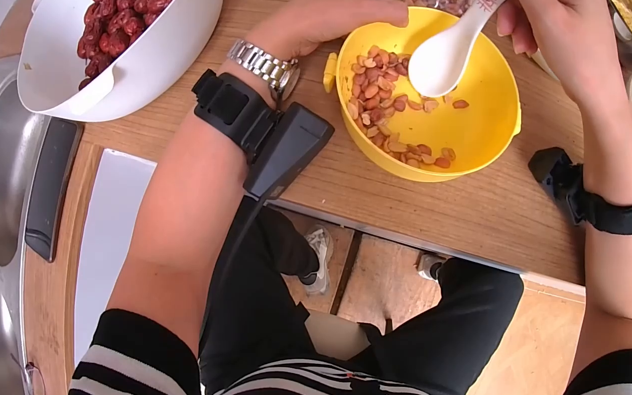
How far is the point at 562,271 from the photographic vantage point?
0.690 ft

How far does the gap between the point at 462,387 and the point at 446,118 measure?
0.435 m

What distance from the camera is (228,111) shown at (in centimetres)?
18.7

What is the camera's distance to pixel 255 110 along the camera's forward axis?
0.199m

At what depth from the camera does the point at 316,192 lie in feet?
0.776

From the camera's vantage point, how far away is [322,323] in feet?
1.721

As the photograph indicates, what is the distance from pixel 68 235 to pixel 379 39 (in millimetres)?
365

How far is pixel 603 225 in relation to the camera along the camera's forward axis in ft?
0.460

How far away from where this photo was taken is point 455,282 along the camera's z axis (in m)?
0.612

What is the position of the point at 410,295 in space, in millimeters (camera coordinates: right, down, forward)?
(305, 315, 932)

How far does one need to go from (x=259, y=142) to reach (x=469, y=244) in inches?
6.93

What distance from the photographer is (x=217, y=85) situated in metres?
0.187

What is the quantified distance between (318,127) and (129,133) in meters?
0.196

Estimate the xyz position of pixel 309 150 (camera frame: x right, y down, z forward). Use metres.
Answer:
(-0.004, -0.031, 0.203)

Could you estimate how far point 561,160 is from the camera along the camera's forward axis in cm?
17.5

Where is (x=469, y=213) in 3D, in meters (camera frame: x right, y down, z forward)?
(0.122, 0.012, 0.225)
